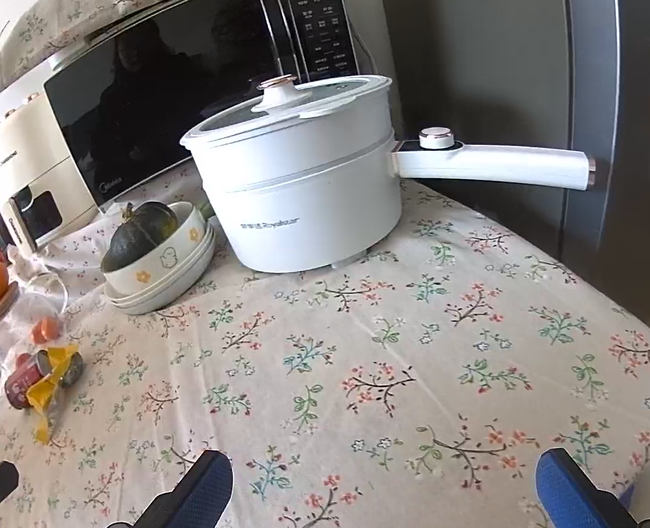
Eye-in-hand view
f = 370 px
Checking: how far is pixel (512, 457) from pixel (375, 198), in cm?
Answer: They're about 27.7 centimetres apart.
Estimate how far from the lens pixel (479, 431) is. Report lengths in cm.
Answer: The depth is 21.1 centimetres.
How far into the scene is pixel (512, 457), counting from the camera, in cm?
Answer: Roughly 18.8 centimetres.
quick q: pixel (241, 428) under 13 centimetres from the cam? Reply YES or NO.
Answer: NO
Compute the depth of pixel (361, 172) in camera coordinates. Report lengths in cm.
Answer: The camera is 35.4 centimetres from pixel (361, 172).
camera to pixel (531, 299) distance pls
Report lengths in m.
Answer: 0.296 metres from the camera.
